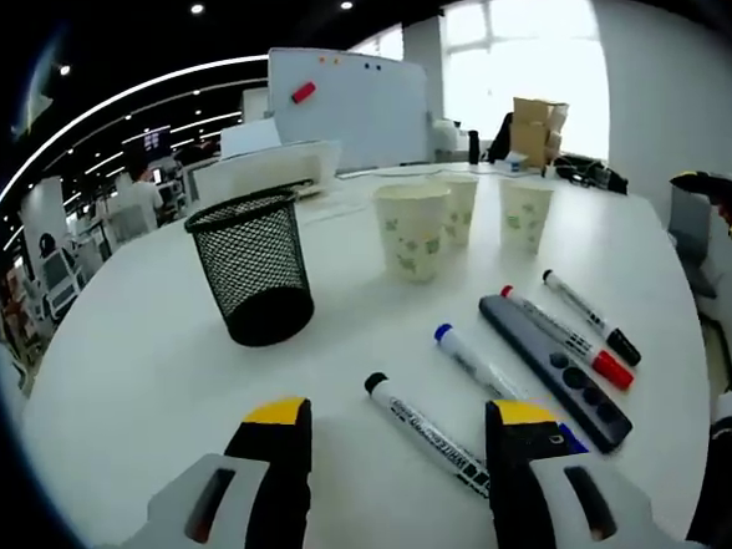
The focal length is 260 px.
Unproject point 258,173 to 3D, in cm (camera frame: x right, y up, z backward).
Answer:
(-29.6, 27.1, -63.2)

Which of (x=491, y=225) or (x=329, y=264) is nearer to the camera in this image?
(x=329, y=264)

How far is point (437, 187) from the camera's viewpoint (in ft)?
0.77

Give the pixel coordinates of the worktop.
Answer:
(133,392)

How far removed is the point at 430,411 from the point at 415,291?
12.1cm

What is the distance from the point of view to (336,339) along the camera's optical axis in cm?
18.5

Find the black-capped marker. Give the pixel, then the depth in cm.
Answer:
[426, 432], 10.3 cm

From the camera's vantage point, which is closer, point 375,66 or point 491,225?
point 491,225

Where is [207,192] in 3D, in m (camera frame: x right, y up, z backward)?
(-0.412, 0.210, -0.561)

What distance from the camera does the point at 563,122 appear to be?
3.484 ft

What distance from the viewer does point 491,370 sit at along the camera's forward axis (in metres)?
0.13

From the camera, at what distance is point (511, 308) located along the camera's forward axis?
172 millimetres

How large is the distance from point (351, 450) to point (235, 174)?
0.68 m

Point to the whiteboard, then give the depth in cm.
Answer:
(345, 106), 100.8 cm

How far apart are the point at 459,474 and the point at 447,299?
0.495ft

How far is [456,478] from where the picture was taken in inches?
3.42

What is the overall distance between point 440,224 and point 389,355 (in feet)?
0.39

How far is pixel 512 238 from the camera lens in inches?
11.06

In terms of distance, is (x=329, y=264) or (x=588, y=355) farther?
(x=329, y=264)

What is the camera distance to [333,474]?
0.10 m
